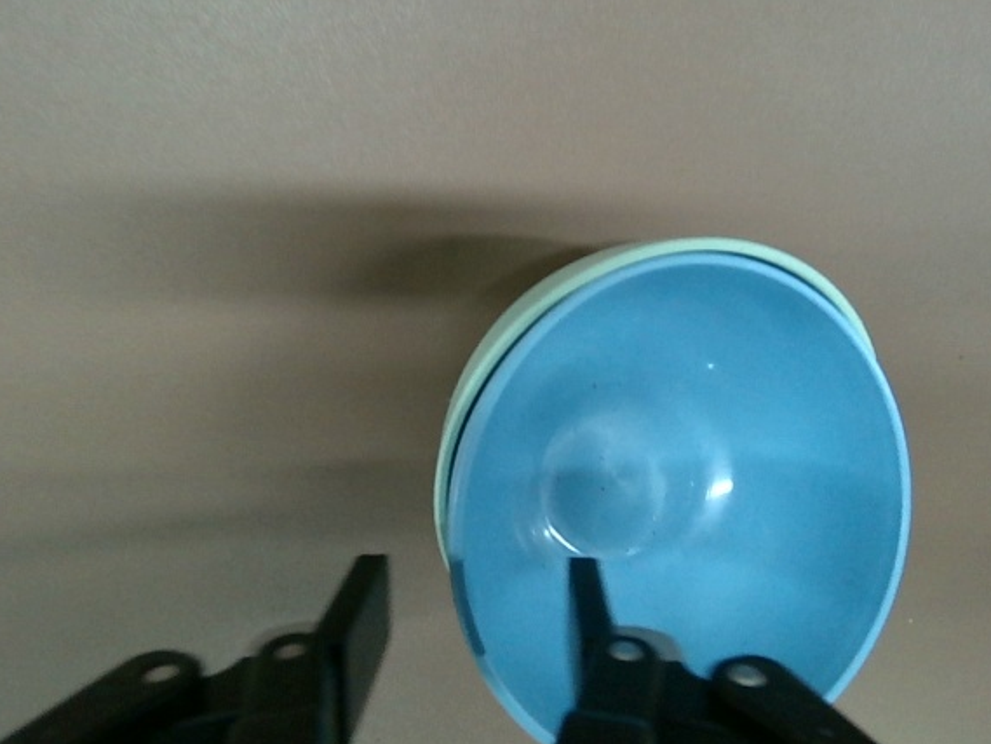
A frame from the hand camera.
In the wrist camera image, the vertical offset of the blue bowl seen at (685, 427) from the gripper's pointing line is 3.0 centimeters up.
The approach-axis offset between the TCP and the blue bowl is 5.5 centimeters.
